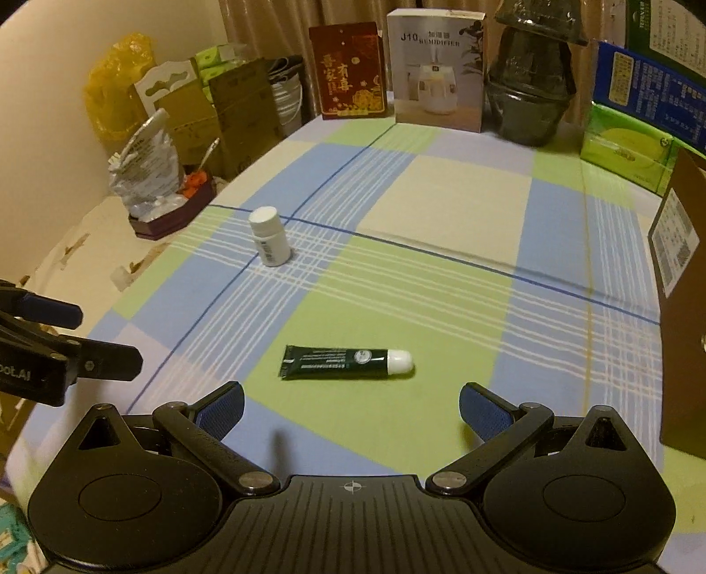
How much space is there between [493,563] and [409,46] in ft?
1.656

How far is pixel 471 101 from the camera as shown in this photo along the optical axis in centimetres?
37.7

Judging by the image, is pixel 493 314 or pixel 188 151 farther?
pixel 188 151

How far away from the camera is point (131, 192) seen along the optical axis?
0.813 m

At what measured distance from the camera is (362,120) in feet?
1.531

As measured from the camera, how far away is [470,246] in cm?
26.5

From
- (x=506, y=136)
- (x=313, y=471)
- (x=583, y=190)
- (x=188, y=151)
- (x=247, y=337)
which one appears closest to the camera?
(x=313, y=471)

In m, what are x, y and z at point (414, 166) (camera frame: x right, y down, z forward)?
(0.074, -0.164, 0.358)

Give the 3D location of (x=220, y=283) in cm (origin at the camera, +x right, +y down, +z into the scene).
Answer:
(-11.3, -2.0, 27.2)

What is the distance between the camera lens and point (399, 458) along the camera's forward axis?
16.5 cm

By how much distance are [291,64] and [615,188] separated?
1.364 m

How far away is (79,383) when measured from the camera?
0.214 m

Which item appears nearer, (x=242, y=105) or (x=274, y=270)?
(x=274, y=270)

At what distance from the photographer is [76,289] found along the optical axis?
763 millimetres

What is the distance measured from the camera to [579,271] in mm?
232

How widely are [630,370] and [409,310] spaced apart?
17.6 centimetres

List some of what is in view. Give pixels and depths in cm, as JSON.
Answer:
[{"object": "humidifier box", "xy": [436, 71], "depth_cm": 36.1}, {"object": "dark wrapped pot", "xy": [529, 84], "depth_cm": 30.3}, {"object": "tube", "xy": [347, 362], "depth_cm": 19.5}, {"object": "bottle", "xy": [269, 243], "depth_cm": 26.1}, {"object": "red box", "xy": [348, 73], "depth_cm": 40.8}]

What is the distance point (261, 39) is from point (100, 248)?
51.57 inches
